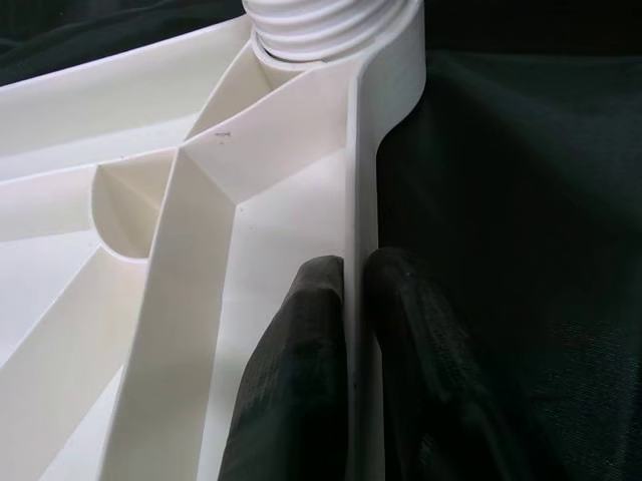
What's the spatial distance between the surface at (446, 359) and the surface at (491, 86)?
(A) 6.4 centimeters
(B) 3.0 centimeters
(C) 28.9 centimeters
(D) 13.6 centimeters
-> D
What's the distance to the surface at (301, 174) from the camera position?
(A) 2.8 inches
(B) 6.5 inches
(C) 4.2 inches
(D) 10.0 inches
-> B
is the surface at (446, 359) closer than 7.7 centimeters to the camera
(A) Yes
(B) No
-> A
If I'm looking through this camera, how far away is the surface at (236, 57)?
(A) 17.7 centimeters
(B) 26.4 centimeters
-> A
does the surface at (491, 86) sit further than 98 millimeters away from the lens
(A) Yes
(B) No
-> A
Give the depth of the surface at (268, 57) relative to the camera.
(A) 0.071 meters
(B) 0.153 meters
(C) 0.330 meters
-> B
